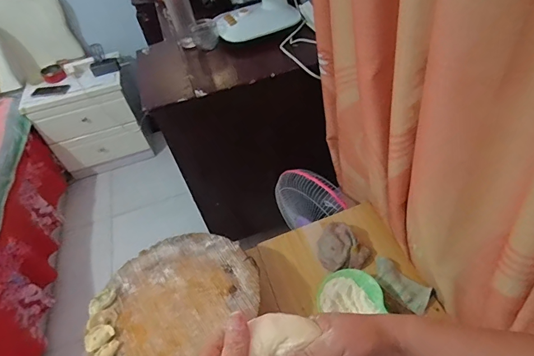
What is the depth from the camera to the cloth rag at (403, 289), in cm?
89.7
